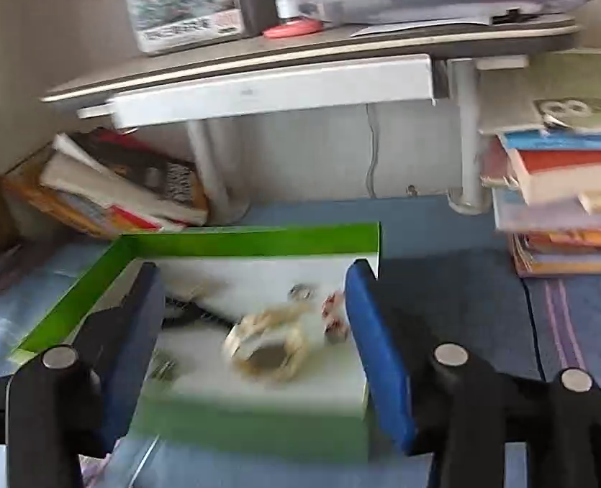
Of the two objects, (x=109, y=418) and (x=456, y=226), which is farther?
(x=456, y=226)

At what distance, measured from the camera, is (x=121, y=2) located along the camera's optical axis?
54.4cm

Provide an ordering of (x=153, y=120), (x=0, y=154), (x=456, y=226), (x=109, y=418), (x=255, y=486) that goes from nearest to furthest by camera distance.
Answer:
(x=109, y=418) → (x=255, y=486) → (x=153, y=120) → (x=456, y=226) → (x=0, y=154)

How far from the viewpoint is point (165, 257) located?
0.47 m

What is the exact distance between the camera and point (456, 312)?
1.245 ft

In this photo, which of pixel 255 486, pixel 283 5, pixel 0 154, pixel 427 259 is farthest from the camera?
pixel 0 154

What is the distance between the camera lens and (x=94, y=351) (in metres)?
0.08

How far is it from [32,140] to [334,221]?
0.50m

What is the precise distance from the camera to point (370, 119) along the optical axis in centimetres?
57.3

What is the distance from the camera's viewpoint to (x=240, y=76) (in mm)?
289

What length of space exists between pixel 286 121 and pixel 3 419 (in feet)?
1.88

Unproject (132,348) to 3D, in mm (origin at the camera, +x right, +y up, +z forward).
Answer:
(-36, -24, 91)

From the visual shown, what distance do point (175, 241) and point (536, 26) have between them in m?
0.39

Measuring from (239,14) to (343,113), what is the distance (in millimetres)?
226

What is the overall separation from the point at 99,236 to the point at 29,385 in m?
0.58

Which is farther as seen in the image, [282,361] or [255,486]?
[282,361]

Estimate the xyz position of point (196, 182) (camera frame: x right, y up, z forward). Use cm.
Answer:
(-14.9, 8.7, 62.3)

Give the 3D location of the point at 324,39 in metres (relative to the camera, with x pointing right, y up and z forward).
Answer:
(0.019, 0.142, 0.289)

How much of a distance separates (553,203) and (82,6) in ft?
2.25

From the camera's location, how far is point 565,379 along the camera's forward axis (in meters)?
0.07

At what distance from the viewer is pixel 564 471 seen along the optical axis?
0.06 m

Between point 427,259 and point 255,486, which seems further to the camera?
point 427,259

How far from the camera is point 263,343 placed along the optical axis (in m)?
0.33
